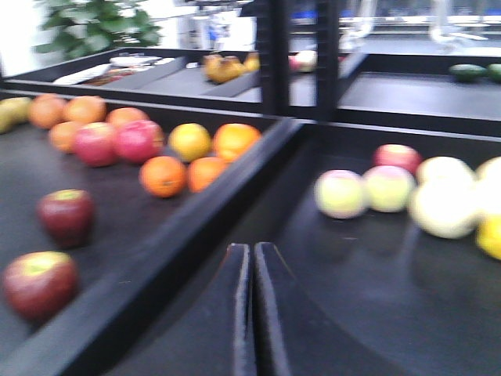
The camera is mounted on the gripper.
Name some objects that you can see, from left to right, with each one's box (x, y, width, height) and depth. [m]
1. pale yellow fruit: [0, 97, 31, 27], 1.136 m
2. red apple: [2, 251, 76, 71], 0.412 m
3. orange fruit: [28, 93, 39, 36], 1.069 m
4. red apple: [37, 190, 59, 58], 0.552 m
5. orange fruit: [49, 121, 35, 33], 0.905 m
6. orange fruit: [63, 96, 43, 28], 1.029 m
7. red apple: [74, 122, 44, 45], 0.815 m
8. orange fruit: [106, 107, 44, 21], 0.926 m
9. red apple: [114, 120, 50, 44], 0.809 m
10. orange fruit: [139, 156, 47, 42], 0.685 m
11. yellow fruit: [168, 123, 43, 39], 0.817 m
12. orange fruit: [187, 157, 41, 36], 0.675 m
13. orange fruit: [213, 123, 48, 39], 0.776 m
14. pink and yellow apple: [314, 170, 53, 49], 0.609 m
15. pink and yellow apple: [362, 165, 54, 47], 0.621 m
16. red apple: [373, 144, 50, 30], 0.690 m
17. green cucumber: [449, 63, 38, 19], 1.333 m
18. yellow fruit: [476, 215, 25, 45], 0.517 m
19. green cucumber: [488, 63, 13, 20], 1.321 m

